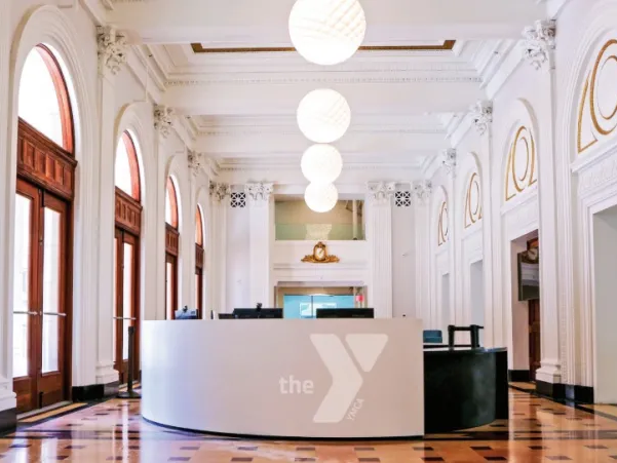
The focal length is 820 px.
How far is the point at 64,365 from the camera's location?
9.33 meters

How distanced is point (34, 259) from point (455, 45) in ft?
24.5

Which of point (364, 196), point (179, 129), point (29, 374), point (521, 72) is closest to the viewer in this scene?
point (29, 374)

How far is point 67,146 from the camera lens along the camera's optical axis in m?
9.46

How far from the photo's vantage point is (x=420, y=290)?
2097 cm

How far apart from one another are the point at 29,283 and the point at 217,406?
2.90 m

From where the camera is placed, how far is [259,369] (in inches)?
247

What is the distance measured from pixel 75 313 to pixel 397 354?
4689 mm

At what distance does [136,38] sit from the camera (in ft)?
35.3

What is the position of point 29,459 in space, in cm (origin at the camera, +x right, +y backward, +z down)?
(-186, -555, 152)

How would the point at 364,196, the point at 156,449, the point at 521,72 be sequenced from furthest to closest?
the point at 364,196
the point at 521,72
the point at 156,449

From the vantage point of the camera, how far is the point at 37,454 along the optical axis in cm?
576

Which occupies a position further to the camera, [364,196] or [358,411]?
[364,196]

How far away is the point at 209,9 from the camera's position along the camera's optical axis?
10338mm

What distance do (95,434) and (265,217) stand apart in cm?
1458

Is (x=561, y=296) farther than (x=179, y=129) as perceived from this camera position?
No

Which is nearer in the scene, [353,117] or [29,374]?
[29,374]

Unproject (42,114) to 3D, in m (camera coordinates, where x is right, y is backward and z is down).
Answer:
(-2.79, -8.76, -1.23)

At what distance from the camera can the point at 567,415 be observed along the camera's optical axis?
777 cm

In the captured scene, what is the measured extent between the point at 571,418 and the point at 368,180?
552 inches

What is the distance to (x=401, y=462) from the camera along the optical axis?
17.2ft

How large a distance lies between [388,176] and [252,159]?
3.53m

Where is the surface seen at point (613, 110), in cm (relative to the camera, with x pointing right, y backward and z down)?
(308, -820, -122)
